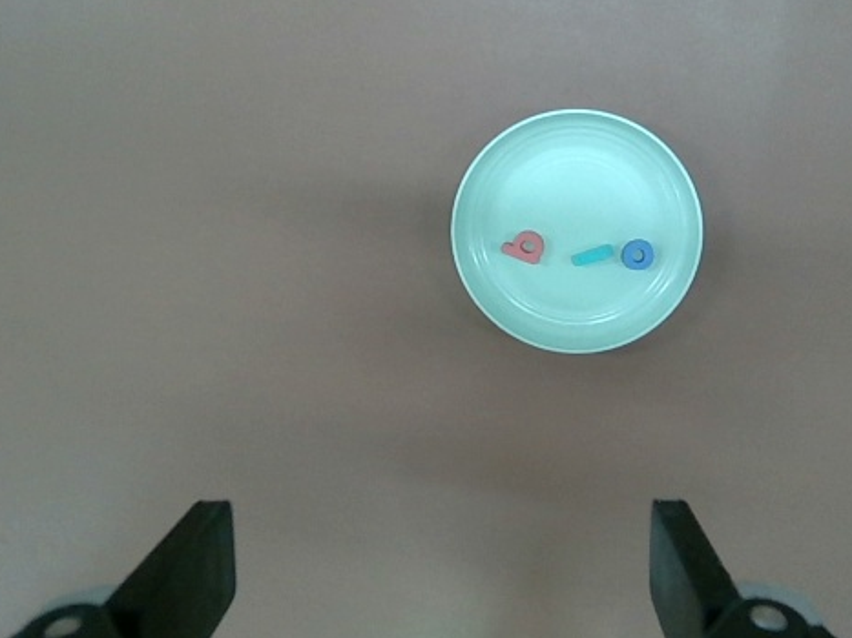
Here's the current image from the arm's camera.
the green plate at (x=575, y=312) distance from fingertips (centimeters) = 43.5
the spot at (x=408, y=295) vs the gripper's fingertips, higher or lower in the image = higher
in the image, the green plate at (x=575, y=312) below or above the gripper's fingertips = above
